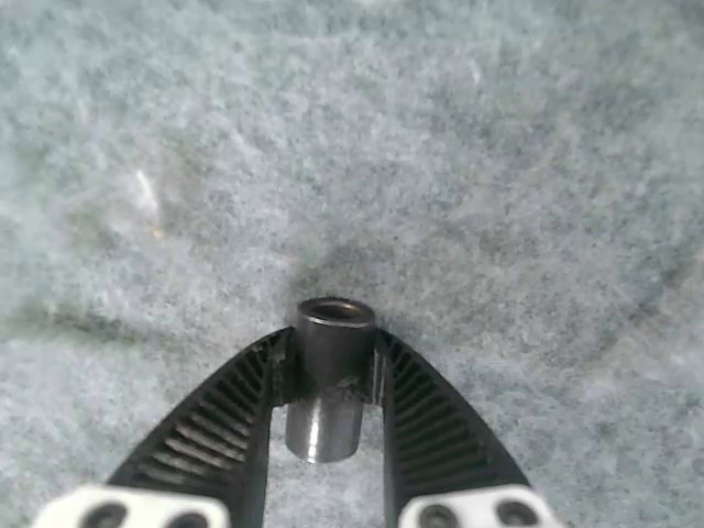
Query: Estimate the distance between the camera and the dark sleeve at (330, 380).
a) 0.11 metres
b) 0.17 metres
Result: a
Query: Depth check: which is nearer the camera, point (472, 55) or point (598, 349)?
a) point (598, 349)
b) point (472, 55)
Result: b
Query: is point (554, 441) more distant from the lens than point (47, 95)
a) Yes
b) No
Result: a
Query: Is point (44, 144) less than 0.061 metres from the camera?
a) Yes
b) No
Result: b
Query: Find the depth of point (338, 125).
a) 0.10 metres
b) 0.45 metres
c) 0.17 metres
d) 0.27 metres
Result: a
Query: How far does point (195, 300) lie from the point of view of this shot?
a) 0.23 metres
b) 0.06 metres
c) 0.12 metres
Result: c
